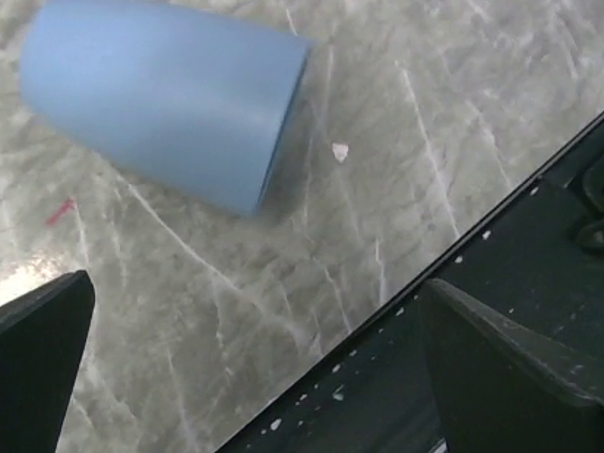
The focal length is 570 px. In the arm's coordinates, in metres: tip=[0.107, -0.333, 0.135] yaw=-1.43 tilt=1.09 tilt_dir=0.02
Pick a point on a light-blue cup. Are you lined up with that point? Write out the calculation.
Light-blue cup: pixel (176, 91)
Going straight down, the gripper lands at: (209, 309)
Gap right in the image ~ -0.021 m
Gap up in the image ~ 0.076 m
Image right, in the arm's axes = (cos(yaw), sin(yaw)) = (cos(-1.43), sin(-1.43)) = (0.140, -0.990)
Image up, in the arm's axes = (-sin(yaw), cos(yaw)) = (0.990, 0.140)
Move = gap right * image right + gap up * image up = -0.021 * (0.140, -0.990) + 0.076 * (0.990, 0.140) = (0.072, 0.031) m
Target = tip + move = (0.107, -0.333) + (0.072, 0.031) = (0.179, -0.302) m
Length of the move = sqrt(0.072**2 + 0.031**2) = 0.078 m
Lined up (within 0.02 m)? 0.078 >= 0.02, so no
